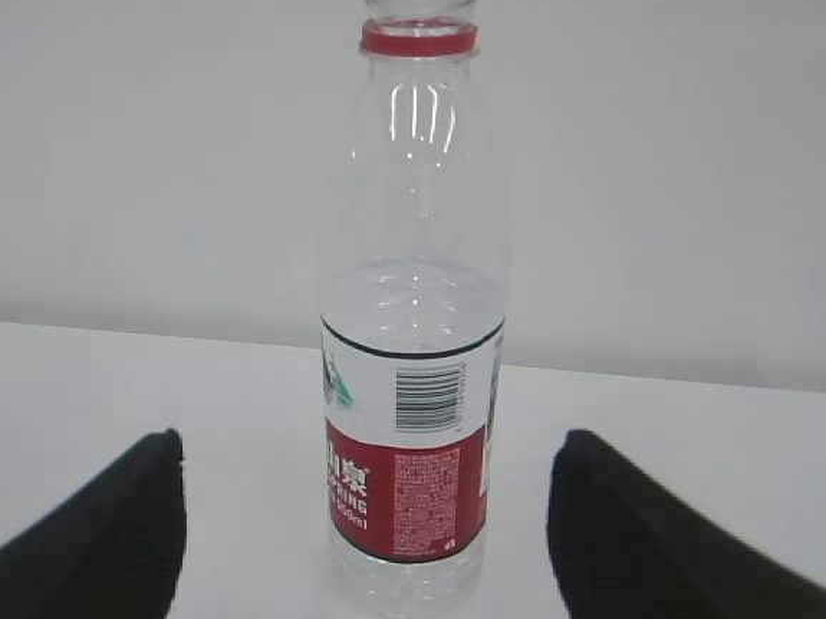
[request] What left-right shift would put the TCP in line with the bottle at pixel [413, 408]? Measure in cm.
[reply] To line the gripper up with the bottle at pixel [413, 408], it needs to move 1.8cm to the right.
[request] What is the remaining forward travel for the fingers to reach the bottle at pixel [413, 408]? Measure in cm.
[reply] Projected onto the approach axis, the distance from the fingertips to the bottle at pixel [413, 408] comes to 9.1cm.
